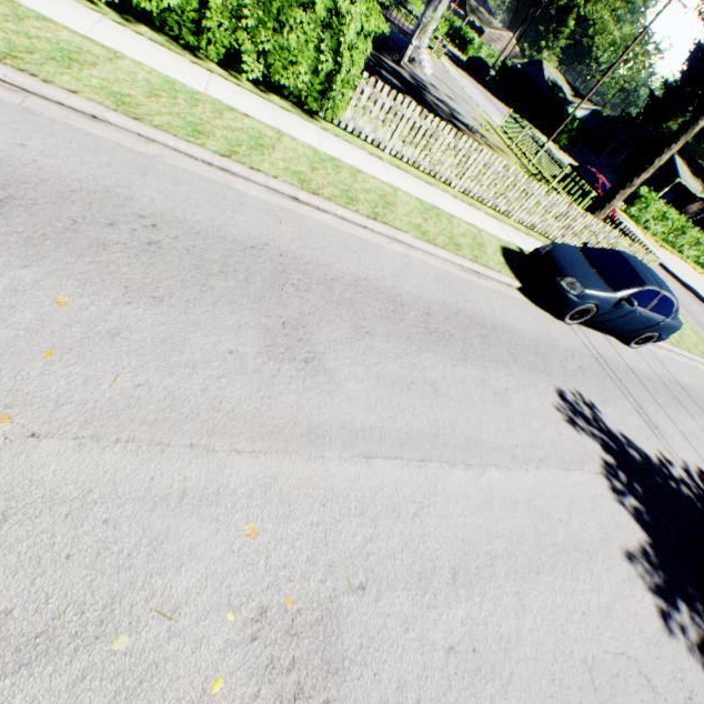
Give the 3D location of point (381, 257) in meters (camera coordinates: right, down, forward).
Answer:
(0.51, -1.64, 6.16)

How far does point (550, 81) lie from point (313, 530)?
74.2 meters

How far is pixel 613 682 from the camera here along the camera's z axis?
3.45 m

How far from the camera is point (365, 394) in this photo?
160 inches

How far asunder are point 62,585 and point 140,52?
7.82 m

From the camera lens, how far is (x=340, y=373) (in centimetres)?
407

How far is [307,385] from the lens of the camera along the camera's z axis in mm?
3741

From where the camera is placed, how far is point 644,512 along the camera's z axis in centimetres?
544

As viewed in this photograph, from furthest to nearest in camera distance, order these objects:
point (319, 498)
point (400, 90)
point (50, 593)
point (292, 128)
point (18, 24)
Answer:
point (400, 90) > point (292, 128) > point (18, 24) > point (319, 498) > point (50, 593)

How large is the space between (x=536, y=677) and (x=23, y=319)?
205 inches

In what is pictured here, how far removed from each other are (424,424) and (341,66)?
7961 millimetres

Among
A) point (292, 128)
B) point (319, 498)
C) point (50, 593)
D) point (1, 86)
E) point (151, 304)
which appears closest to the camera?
point (50, 593)

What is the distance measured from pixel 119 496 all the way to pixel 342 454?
182cm

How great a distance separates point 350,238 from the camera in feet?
19.8

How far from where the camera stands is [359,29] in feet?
23.7

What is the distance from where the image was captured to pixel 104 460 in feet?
8.19

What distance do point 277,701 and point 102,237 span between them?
4161 mm

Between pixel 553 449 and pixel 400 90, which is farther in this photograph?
pixel 400 90

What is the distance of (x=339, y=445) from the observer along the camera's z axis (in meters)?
3.50

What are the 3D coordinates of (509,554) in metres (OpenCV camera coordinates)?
(1.65, 2.12, 3.73)

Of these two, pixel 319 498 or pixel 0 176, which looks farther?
pixel 0 176

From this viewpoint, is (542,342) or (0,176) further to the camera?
(542,342)

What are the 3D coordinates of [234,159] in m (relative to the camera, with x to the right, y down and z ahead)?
(-1.81, -2.98, 5.49)
